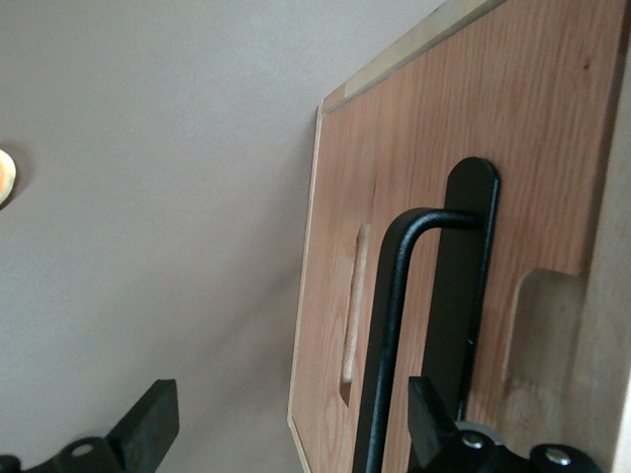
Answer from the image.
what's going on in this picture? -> a gripper is near a wooden panel with a black metal handle and cut-out slots, with a plain grey surface behind it.
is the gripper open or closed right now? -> it's open.
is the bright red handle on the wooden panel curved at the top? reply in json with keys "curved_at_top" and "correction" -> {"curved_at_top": true, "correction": "the handle is black, not bright red"}
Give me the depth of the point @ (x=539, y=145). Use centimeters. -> 12.2 cm
